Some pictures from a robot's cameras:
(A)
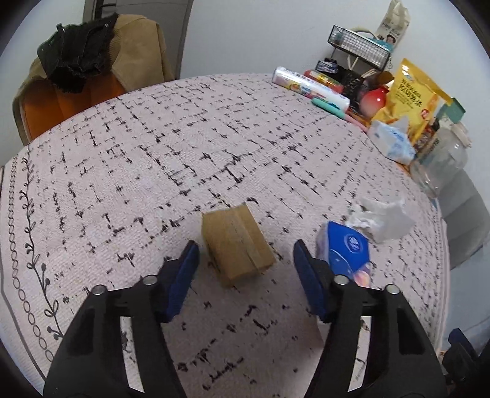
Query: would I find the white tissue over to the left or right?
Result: Right.
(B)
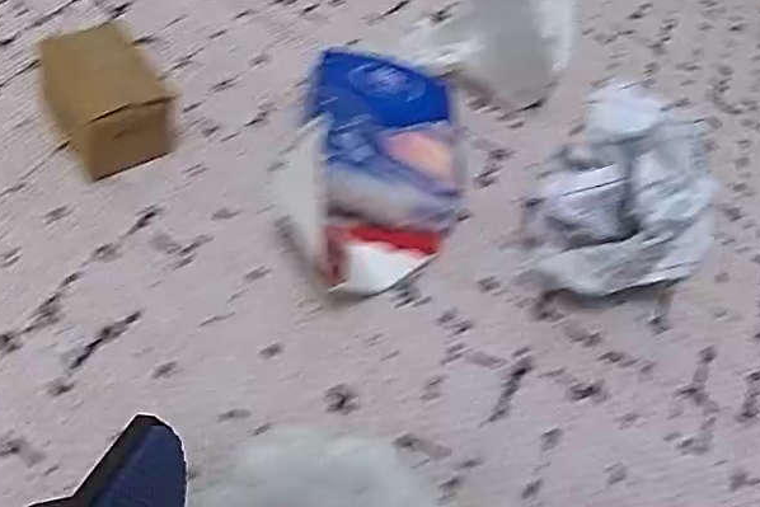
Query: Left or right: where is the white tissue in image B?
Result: Right.
